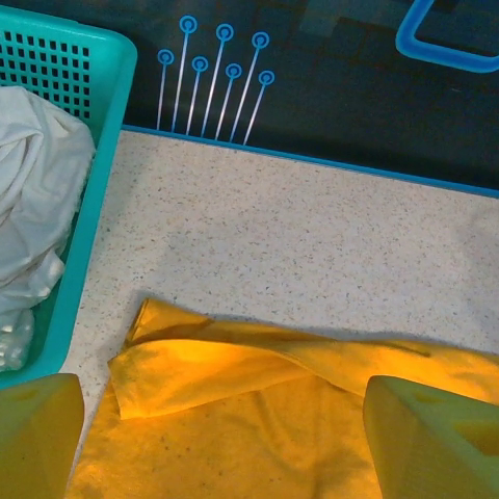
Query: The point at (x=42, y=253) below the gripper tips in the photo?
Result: No.
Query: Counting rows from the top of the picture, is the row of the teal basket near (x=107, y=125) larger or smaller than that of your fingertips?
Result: Smaller.
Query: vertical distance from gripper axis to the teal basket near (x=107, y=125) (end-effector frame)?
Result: Up: 1.4 cm.
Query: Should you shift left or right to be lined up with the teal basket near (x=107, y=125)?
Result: Left.
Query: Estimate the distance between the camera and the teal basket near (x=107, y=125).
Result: 32.7 cm.
